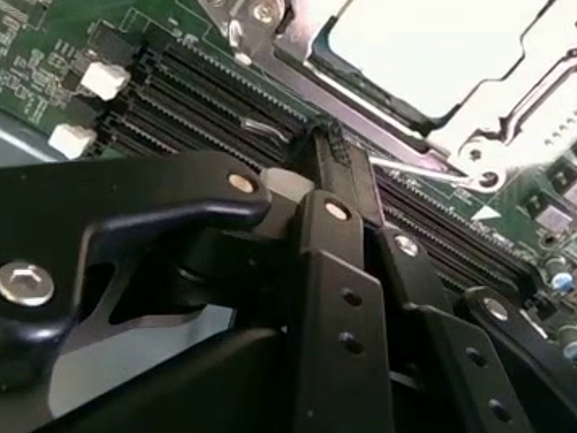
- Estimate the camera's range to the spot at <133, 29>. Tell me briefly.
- Close to 0.167 m.
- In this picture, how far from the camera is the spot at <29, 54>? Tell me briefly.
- Roughly 0.172 m.
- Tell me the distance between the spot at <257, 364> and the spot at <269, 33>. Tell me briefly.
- My estimate is 0.103 m.
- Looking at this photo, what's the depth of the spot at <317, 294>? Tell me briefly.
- I'd say 0.092 m.
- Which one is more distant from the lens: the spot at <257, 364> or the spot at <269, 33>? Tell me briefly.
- Farther: the spot at <269, 33>
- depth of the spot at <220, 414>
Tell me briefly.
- That's 0.074 m.
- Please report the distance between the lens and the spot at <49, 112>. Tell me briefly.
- Estimated at 0.181 m.
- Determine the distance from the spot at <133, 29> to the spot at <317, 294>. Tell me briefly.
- Looks like 0.107 m.
